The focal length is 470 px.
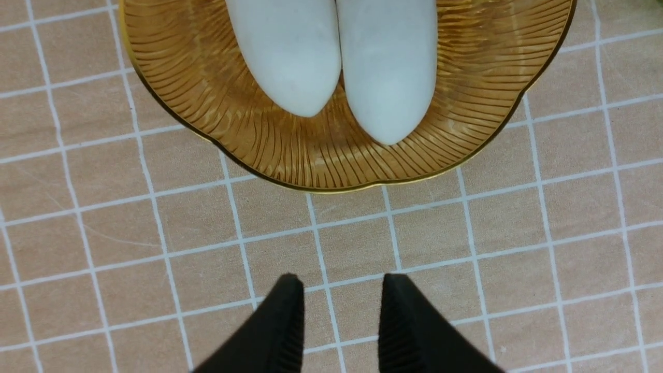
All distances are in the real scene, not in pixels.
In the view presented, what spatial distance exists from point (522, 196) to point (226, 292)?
19.5cm

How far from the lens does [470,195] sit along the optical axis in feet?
0.956

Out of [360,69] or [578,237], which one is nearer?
[360,69]

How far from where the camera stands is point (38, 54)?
0.284 metres

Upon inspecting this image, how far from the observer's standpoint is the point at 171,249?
11.55 inches

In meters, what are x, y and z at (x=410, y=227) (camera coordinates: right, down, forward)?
(0.048, 0.022, 0.292)

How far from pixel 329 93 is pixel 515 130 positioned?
12.0 cm

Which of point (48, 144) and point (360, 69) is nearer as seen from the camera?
point (360, 69)

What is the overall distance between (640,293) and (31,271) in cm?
38.4

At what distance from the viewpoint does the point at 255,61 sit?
24.5 centimetres

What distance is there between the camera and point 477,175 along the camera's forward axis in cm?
29.1

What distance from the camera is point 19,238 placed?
29.2cm

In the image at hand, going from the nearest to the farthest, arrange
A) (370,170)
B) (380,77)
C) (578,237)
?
(380,77)
(370,170)
(578,237)

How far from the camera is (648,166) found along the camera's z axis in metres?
0.291

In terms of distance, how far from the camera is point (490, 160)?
0.951ft

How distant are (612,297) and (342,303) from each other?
0.171 m

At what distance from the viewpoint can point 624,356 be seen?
0.301m

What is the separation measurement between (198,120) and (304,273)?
0.113 m

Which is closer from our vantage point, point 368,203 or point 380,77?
point 380,77

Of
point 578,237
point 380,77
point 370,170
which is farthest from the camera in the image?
point 578,237

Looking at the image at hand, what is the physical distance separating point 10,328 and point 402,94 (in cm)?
28.2

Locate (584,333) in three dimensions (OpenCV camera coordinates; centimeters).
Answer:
(16.0, 9.0, 29.9)

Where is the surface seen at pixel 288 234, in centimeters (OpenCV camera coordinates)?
(-2.8, 2.6, 29.3)
